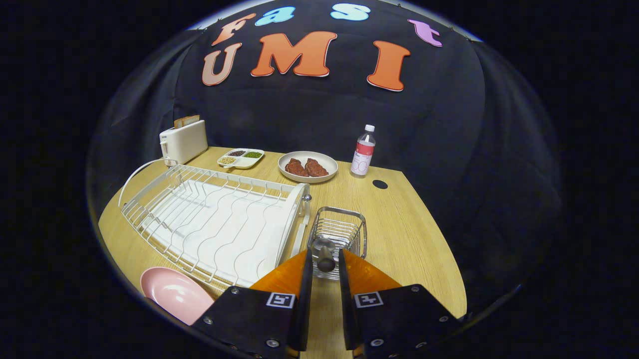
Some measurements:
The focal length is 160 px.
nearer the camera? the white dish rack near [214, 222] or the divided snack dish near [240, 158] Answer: white dish rack
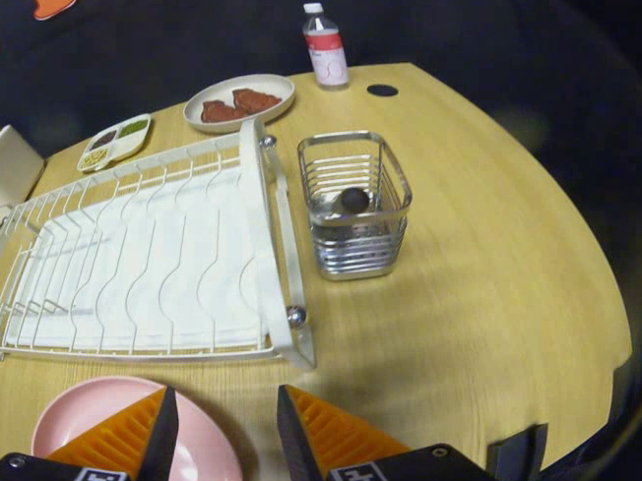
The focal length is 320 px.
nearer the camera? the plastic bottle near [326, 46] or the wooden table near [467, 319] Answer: wooden table
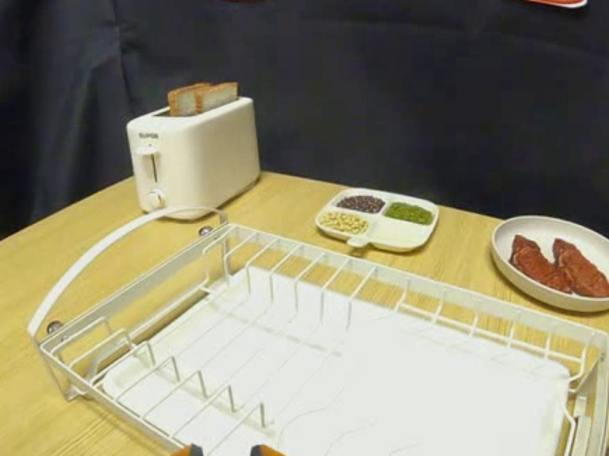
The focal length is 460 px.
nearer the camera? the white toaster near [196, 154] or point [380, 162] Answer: white toaster near [196, 154]
